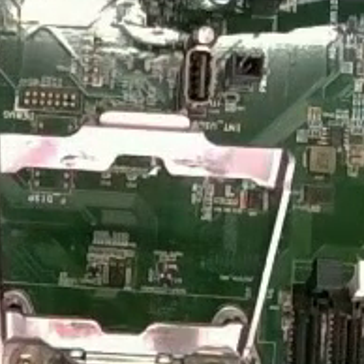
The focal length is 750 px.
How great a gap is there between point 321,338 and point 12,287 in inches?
3.12

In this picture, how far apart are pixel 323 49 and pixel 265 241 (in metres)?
0.053

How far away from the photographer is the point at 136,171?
194 millimetres

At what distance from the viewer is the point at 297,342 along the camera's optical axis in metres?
0.193

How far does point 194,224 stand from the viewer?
195 millimetres

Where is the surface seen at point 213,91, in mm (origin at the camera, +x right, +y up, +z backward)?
(7, 22, -185)

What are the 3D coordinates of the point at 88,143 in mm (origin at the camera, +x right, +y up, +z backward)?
(-18, 7, -145)

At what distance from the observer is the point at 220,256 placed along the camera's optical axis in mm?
195

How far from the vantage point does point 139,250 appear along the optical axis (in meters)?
0.192

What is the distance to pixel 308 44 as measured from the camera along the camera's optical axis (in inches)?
8.02

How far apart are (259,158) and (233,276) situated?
0.053 meters

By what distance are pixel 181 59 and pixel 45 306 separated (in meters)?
0.073

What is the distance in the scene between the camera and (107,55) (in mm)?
196

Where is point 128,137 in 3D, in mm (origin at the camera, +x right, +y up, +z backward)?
(-11, 8, -145)

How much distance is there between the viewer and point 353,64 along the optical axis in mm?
205

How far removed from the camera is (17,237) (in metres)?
0.188

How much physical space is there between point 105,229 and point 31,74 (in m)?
0.045
